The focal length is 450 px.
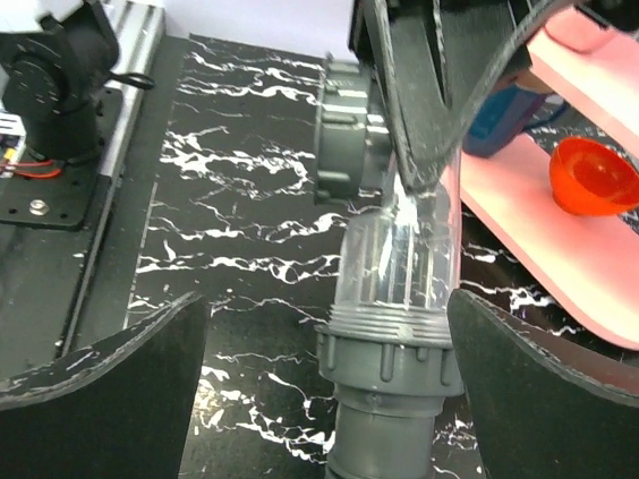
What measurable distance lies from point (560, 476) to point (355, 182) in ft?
0.436

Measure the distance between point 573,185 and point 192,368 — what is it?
49.7 centimetres

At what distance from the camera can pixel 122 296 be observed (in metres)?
0.383

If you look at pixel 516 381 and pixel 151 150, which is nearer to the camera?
pixel 516 381

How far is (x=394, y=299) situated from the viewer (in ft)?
0.572

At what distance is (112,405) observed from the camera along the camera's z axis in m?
0.087

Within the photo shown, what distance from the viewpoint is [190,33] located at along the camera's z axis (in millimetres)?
645

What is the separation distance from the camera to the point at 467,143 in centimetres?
54.5

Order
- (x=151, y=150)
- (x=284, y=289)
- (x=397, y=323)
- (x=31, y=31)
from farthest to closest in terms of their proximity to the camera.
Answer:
1. (x=151, y=150)
2. (x=284, y=289)
3. (x=31, y=31)
4. (x=397, y=323)

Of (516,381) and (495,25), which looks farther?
(495,25)

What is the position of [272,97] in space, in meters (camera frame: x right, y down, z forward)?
(-0.061, -0.185, 0.580)

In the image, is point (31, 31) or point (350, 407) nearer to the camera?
point (350, 407)

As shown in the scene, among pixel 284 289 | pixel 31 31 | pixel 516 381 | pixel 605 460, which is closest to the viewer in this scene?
pixel 605 460

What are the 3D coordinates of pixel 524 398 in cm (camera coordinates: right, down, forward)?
(4.2, 3.3, 9.0)

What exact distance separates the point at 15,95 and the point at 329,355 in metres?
0.340

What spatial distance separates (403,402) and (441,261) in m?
0.057

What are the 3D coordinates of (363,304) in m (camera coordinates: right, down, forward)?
(0.017, 0.026, 0.177)

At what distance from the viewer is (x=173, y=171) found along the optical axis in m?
0.470

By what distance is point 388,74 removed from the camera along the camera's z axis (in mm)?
171

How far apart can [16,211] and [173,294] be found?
157 mm

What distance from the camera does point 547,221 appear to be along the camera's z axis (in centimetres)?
51.6

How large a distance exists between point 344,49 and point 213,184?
35.4 cm

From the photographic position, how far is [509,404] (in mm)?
98
